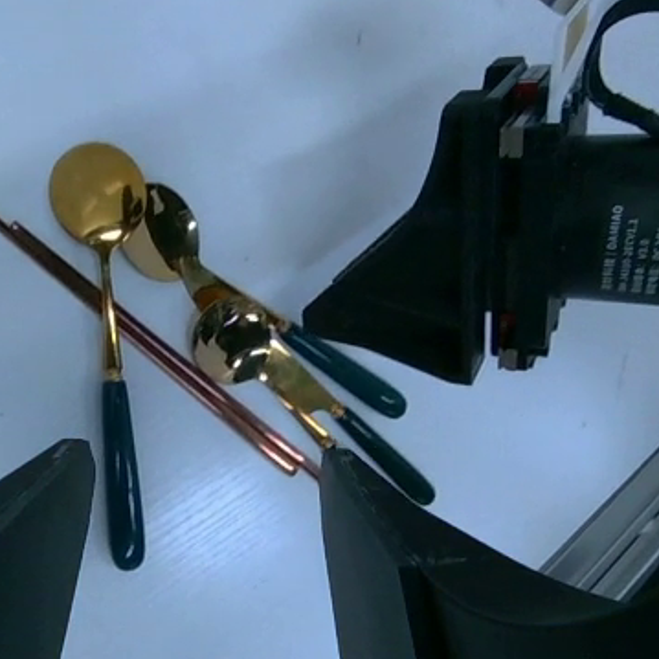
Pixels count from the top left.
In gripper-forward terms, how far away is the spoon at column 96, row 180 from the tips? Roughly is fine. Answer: Approx. 18cm.
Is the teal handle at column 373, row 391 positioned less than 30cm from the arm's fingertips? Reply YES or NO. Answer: YES.
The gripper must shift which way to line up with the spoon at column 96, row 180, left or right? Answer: Left.
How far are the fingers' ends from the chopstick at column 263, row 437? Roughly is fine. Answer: Approx. 21cm.
